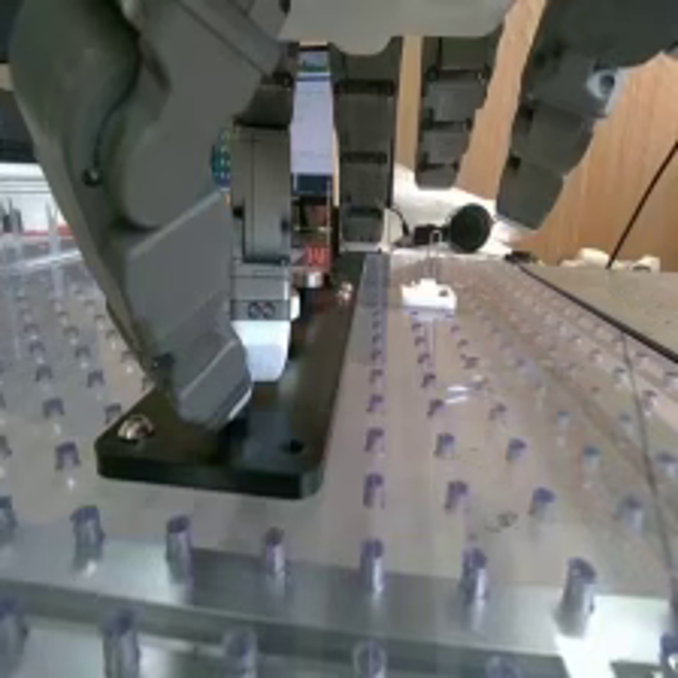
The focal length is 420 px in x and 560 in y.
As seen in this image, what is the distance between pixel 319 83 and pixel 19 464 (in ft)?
3.817

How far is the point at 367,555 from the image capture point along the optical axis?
0.324 feet

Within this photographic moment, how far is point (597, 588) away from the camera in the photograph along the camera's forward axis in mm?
96

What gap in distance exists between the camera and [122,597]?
0.089 m

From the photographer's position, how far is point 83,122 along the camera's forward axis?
0.062m

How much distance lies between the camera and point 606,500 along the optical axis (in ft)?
0.403

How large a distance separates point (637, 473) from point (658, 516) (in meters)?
0.019

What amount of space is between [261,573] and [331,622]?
0.019 meters

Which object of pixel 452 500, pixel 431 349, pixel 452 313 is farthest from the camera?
pixel 452 313

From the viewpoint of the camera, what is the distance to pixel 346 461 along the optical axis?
0.445 feet

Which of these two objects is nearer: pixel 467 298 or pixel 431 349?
pixel 431 349

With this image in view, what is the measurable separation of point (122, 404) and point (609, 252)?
3197mm

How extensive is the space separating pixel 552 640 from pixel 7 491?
143 mm

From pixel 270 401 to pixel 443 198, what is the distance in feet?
3.734

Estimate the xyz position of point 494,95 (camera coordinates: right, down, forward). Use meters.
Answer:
(0.920, -1.111, 2.506)

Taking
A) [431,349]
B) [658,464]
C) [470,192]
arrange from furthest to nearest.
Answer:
[470,192] → [431,349] → [658,464]

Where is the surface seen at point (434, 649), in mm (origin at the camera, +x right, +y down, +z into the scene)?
(18, 47, 82)

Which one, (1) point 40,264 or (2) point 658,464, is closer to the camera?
(2) point 658,464

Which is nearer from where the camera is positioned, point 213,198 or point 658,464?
point 213,198

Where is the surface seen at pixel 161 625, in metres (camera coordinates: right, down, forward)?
(-0.038, 0.045, 0.085)

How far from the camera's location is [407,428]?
155 millimetres

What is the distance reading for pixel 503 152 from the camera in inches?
101.05

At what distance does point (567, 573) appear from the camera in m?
0.098
